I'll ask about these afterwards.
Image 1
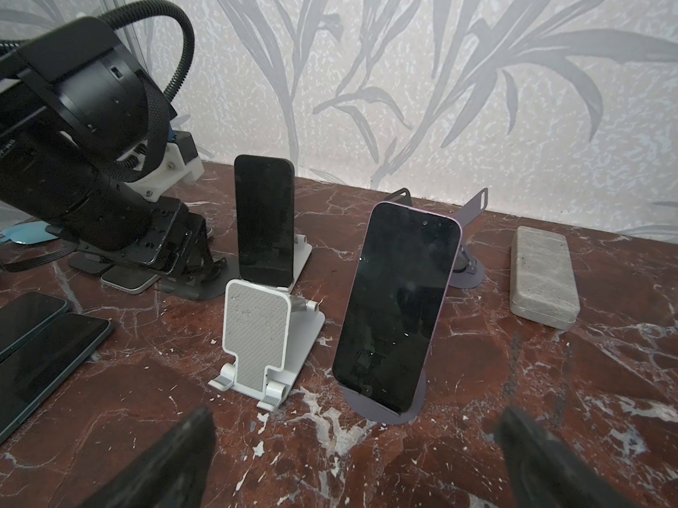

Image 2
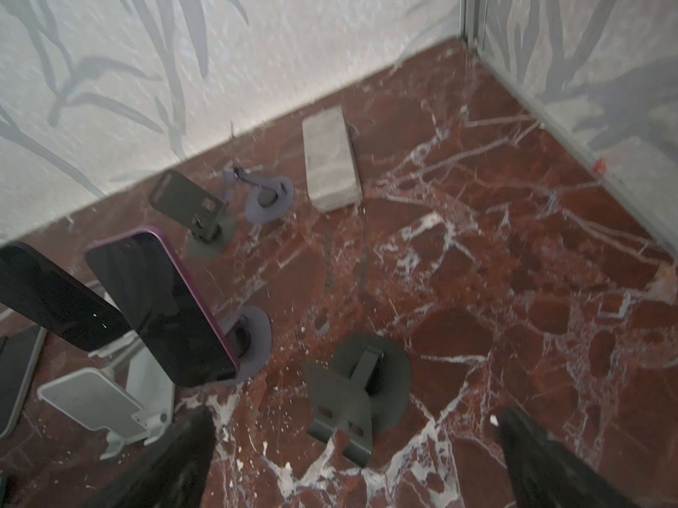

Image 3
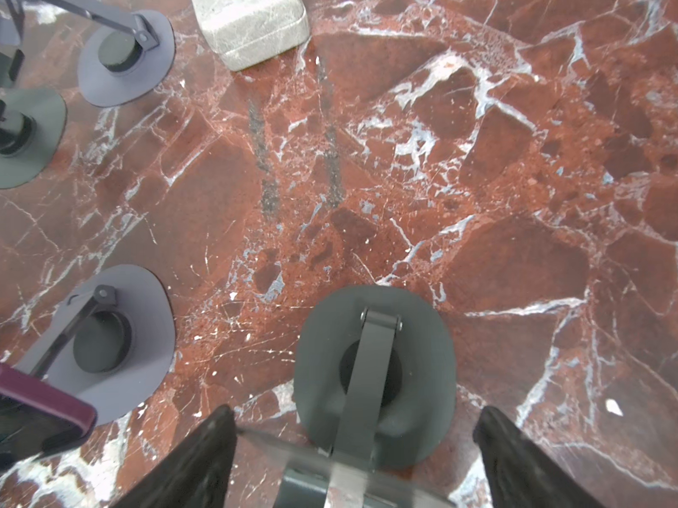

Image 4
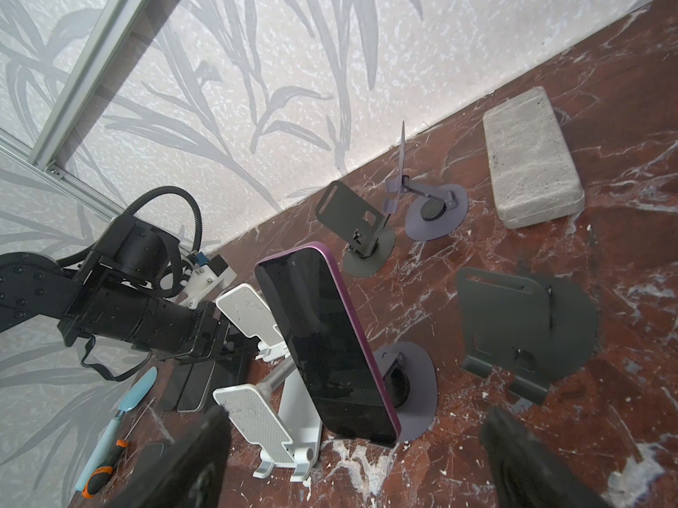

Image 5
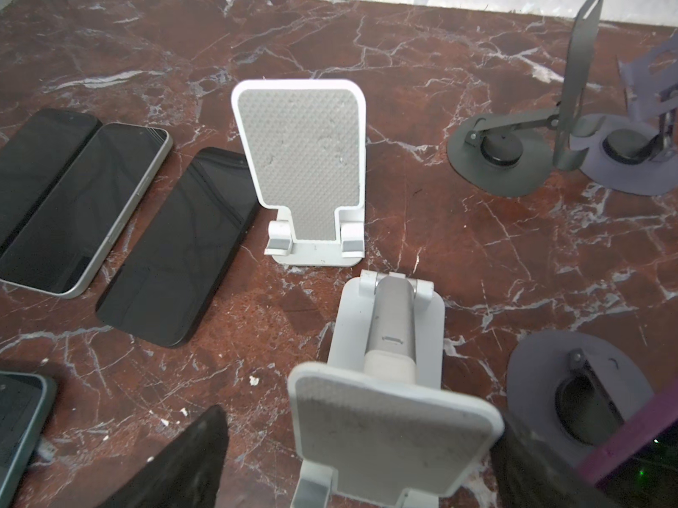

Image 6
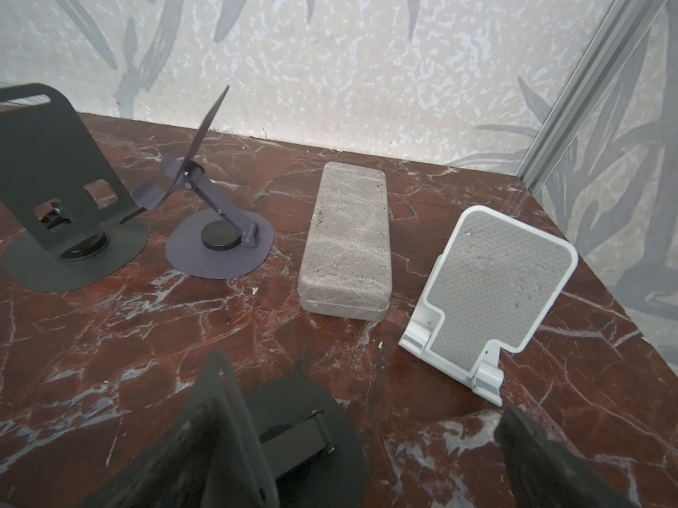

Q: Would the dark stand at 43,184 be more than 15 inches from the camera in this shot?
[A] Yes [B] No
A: [B]
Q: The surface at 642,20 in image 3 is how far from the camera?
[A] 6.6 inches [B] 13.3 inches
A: [A]
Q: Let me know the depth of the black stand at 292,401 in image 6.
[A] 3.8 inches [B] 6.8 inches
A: [B]
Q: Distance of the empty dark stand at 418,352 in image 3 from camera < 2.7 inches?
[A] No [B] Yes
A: [A]
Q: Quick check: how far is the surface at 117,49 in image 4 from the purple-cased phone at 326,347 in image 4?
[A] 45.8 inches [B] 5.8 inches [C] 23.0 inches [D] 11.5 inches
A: [C]
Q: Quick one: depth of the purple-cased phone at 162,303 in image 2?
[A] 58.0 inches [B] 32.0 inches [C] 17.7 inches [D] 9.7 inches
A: [D]
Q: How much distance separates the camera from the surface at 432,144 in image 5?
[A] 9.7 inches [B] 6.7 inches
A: [A]
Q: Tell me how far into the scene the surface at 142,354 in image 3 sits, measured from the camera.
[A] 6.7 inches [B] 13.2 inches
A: [A]
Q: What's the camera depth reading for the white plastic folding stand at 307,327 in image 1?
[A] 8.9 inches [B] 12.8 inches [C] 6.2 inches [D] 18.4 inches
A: [B]
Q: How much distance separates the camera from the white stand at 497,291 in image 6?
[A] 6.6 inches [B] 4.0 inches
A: [A]
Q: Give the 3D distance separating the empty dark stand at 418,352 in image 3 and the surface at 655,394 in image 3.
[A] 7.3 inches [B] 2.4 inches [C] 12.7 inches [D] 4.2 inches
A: [D]
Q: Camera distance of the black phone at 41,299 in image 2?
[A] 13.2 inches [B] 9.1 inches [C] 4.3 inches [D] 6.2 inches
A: [A]
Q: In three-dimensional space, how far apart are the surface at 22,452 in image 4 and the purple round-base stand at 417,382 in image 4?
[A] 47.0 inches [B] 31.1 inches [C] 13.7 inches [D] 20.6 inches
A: [B]
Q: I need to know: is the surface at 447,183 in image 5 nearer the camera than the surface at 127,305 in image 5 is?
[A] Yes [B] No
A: [B]
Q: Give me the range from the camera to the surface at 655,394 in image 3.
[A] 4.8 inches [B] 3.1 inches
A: [A]
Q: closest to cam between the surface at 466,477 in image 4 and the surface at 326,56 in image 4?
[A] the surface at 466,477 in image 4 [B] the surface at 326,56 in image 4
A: [A]
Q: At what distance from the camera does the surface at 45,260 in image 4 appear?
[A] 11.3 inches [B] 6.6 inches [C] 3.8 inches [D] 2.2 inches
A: [A]
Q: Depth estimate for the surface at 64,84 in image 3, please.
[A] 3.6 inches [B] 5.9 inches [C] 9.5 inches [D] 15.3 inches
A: [C]
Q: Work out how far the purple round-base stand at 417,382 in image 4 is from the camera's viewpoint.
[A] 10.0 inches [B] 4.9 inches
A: [A]
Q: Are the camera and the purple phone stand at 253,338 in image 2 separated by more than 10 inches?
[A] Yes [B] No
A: [A]
